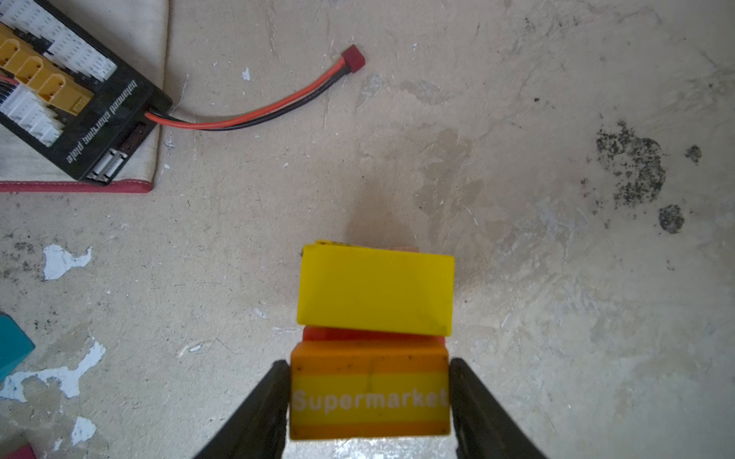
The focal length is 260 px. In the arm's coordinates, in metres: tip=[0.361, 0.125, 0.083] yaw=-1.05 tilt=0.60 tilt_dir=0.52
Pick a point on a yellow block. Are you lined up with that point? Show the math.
Yellow block: at (366, 289)
Going straight down, the gripper lands at: (363, 375)
Offset right in the image ≈ 0.001 m
Offset up in the image ≈ 0.030 m
Image right, in the arm's axes = (cos(yaw), sin(yaw)) = (cos(-1.05), sin(-1.05)) = (0.498, -0.867)
Image up, in the arm's axes = (-sin(yaw), cos(yaw)) = (0.867, 0.498)
Move = offset right × image right + offset up × image up = 0.001 × (0.498, -0.867) + 0.030 × (0.867, 0.498) = (0.027, 0.014) m
Target = tip + move = (0.361, 0.125) + (0.027, 0.014) = (0.388, 0.139) m
Distance to move = √(0.027² + 0.014²) = 0.030 m
Lined up (within 0.02 m)? 0.030 ≥ 0.02, so no
